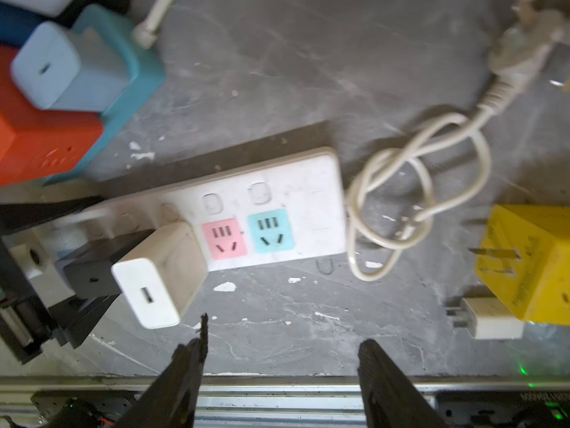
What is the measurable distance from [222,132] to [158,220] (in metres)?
0.090

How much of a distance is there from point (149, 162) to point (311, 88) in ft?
0.519

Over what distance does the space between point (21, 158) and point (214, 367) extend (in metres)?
0.285

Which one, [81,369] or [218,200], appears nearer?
[218,200]

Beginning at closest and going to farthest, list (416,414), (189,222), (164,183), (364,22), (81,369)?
(416,414), (364,22), (189,222), (164,183), (81,369)

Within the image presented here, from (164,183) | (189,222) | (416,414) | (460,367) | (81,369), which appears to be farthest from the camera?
(81,369)

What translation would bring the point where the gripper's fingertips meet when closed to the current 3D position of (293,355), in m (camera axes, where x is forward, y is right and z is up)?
(0.188, 0.013, -0.104)

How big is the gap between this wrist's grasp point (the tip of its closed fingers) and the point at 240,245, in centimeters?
11.7

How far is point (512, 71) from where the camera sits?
14.7 cm

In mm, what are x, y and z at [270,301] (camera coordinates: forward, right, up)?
(260, -15, -88)

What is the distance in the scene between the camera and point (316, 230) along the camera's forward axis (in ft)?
0.622

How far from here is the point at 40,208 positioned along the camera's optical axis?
0.196 meters

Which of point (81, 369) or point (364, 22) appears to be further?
point (81, 369)

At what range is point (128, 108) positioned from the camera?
19.4 cm

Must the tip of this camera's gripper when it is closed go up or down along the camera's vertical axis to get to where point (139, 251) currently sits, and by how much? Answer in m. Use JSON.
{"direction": "up", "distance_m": 0.027}

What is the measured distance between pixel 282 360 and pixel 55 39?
324 millimetres

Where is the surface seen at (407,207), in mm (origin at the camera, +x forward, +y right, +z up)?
(206, 102, 5)

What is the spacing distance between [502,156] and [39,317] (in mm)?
388

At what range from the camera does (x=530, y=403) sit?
0.255 metres

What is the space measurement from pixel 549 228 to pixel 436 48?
129 millimetres

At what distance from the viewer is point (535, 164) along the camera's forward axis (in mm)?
184

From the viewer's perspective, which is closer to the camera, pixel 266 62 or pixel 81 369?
pixel 266 62

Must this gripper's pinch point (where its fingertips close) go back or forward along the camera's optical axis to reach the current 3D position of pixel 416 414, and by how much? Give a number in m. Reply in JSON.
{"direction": "back", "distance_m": 0.032}

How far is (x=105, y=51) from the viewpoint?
15.0 centimetres

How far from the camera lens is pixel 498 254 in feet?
0.614

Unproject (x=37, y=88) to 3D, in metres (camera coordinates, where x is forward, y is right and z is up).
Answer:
(0.134, -0.144, 0.068)

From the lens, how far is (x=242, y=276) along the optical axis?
0.830 feet
